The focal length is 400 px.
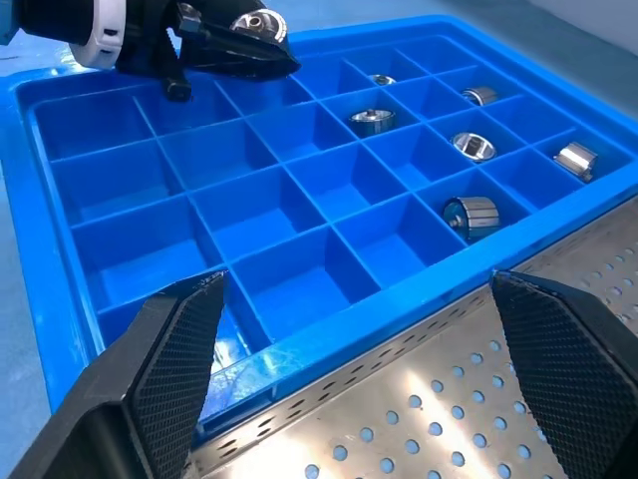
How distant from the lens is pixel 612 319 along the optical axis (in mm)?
70

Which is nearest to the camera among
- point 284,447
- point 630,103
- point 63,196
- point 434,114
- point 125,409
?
point 125,409

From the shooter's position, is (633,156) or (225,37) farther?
(633,156)

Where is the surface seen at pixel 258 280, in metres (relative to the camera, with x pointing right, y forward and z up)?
(-0.028, 0.208, -0.023)

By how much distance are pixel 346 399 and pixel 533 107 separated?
0.276 meters

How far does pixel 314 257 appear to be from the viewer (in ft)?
0.728

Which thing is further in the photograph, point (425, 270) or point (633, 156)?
point (633, 156)

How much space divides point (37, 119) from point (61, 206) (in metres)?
0.077

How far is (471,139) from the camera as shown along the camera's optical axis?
0.952 feet

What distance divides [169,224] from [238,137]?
81 millimetres

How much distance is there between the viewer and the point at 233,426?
0.456 ft

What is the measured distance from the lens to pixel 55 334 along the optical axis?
0.451ft

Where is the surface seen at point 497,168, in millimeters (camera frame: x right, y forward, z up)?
(130, 272, 49)

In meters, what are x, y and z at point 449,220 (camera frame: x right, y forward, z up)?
(0.086, 0.246, 0.011)

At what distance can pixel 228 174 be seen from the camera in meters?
0.272

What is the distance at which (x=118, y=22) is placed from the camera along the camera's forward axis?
0.610 feet

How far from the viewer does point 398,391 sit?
19.8 centimetres

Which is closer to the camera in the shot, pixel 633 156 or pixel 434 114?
pixel 633 156

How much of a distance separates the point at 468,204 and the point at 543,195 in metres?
0.082

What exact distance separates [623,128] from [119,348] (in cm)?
34.0

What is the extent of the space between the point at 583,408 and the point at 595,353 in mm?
11

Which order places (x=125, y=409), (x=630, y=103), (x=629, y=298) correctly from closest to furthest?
(x=125, y=409)
(x=629, y=298)
(x=630, y=103)

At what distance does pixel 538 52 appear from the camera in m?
0.502
